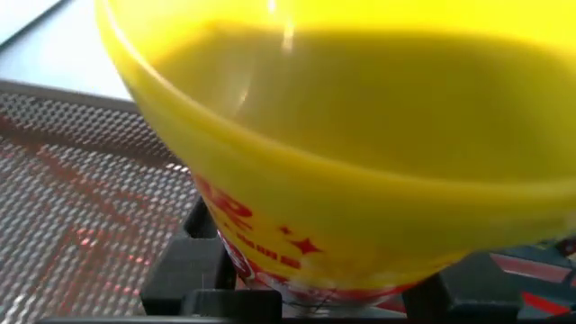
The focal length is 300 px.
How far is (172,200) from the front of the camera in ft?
1.119

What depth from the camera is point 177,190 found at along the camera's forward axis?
35.0 cm

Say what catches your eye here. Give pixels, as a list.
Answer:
- yellow lid (360, 136)
